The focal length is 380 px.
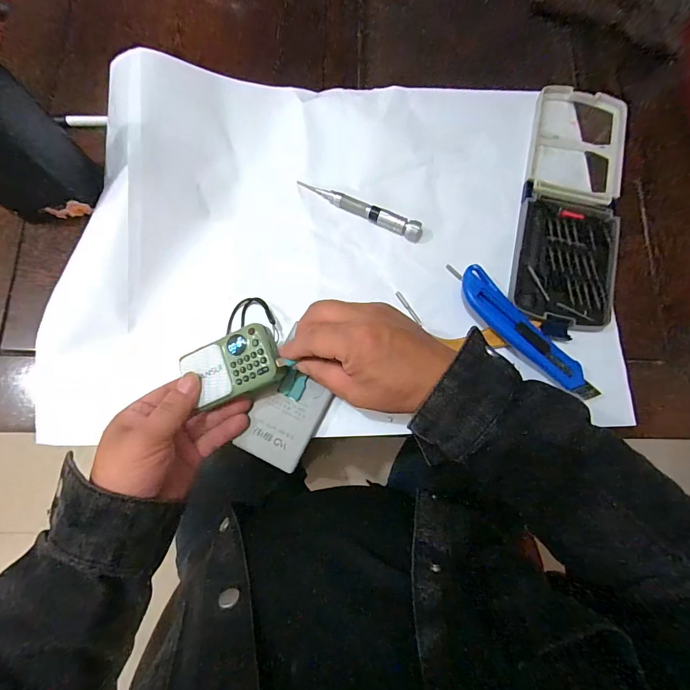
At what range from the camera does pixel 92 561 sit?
0.868 feet

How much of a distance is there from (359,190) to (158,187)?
0.212 m

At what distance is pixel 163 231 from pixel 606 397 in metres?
0.499

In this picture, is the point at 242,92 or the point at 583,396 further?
the point at 242,92

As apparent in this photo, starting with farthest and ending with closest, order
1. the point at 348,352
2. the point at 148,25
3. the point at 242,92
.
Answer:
the point at 148,25, the point at 242,92, the point at 348,352

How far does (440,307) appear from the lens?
15.67 inches

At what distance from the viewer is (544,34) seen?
0.498m

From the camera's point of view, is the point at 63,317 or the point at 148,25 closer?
the point at 63,317

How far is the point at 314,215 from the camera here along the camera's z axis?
426 millimetres

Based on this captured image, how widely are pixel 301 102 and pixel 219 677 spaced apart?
516mm

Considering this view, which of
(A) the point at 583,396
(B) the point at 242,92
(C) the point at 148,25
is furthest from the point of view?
(C) the point at 148,25

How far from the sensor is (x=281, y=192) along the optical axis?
1.404 feet

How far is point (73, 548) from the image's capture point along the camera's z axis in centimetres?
26.6

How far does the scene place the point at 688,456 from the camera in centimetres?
110.7

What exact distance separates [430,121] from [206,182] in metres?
0.263

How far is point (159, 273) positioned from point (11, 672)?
326mm

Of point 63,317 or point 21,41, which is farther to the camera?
point 21,41

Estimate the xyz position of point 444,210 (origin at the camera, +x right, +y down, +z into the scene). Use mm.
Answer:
(112, -152, 425)

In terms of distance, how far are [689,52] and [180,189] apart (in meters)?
1.183

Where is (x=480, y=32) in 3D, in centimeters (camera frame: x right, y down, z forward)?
(18.1, -41.6, 50.1)

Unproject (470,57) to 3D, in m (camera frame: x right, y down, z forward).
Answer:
(0.165, -0.379, 0.494)

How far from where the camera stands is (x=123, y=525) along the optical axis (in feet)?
0.904

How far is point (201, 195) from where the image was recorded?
0.407m
